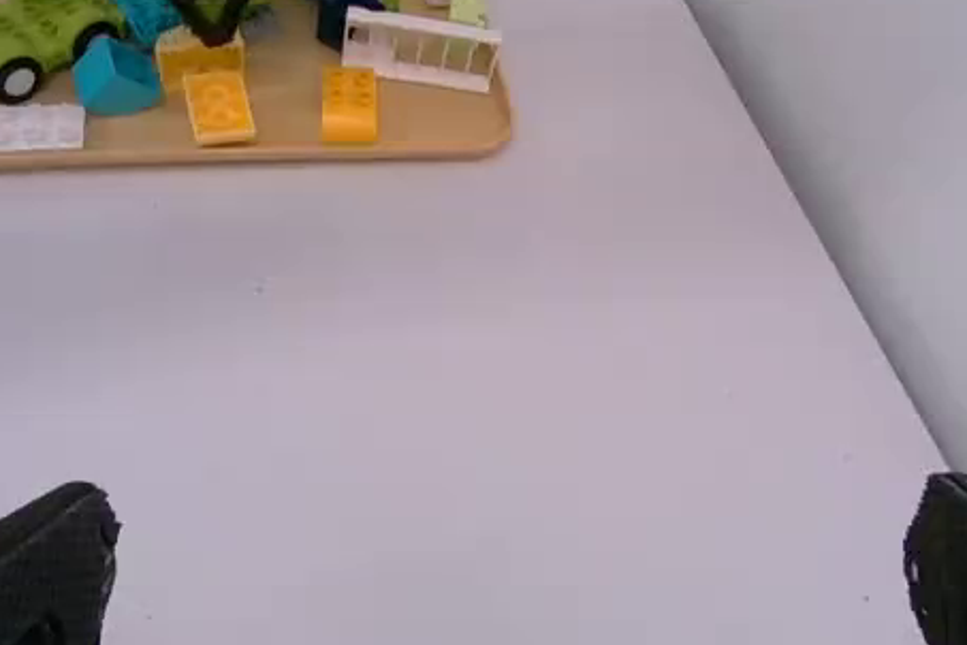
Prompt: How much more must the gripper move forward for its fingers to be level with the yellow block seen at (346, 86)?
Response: 16.2 inches.

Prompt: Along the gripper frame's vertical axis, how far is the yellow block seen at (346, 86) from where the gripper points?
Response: 2.9 inches down.

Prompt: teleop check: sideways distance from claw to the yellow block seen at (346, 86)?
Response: 4.0 inches left.

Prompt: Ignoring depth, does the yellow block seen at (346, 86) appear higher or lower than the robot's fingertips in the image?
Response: Higher.

